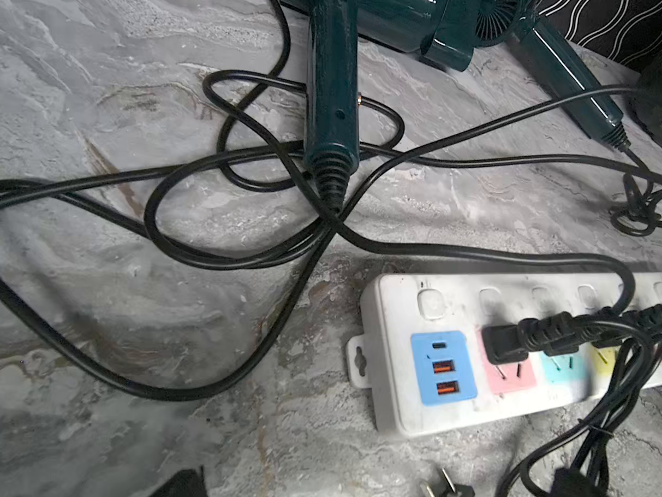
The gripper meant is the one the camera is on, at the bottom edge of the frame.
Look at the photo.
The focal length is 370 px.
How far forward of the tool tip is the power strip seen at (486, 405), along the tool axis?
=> roughly 0.082 m
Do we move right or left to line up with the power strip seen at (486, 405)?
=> right
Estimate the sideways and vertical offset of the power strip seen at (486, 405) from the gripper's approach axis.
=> 0.055 m to the right, then 0.051 m down
